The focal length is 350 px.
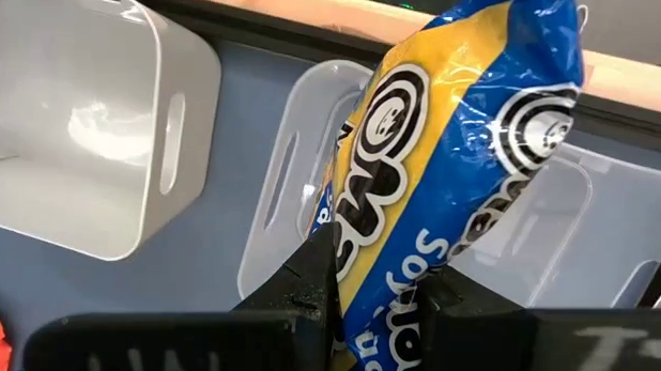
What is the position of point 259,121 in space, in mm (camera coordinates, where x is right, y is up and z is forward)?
(-50, 45, 246)

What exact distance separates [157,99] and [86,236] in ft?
0.344

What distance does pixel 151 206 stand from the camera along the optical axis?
0.187 metres

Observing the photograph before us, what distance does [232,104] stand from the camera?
0.809ft

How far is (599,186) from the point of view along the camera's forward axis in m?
0.215

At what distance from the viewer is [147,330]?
0.117ft

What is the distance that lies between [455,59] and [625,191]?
218 millimetres

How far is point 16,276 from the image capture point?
0.310 meters

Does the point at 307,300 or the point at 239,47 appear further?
the point at 239,47

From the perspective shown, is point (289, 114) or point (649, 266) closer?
point (289, 114)

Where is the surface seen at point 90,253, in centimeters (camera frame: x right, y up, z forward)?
(-13.3, -3.8, 19.3)

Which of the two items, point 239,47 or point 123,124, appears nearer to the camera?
point 239,47

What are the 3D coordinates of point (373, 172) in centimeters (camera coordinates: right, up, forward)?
(0.9, 0.3, 7.3)

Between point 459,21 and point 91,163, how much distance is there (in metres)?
0.297

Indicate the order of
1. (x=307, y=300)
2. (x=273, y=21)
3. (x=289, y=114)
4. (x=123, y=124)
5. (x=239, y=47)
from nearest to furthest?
(x=307, y=300)
(x=289, y=114)
(x=273, y=21)
(x=239, y=47)
(x=123, y=124)

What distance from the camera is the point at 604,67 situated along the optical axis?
20.2cm

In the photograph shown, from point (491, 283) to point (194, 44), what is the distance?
241mm

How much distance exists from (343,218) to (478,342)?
3.8 cm

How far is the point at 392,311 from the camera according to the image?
6.9 centimetres

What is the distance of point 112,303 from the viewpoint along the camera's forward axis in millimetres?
302

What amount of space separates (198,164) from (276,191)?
0.057 metres

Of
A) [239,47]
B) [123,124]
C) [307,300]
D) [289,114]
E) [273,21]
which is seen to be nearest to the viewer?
[307,300]

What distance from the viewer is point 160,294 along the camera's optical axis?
0.293 meters
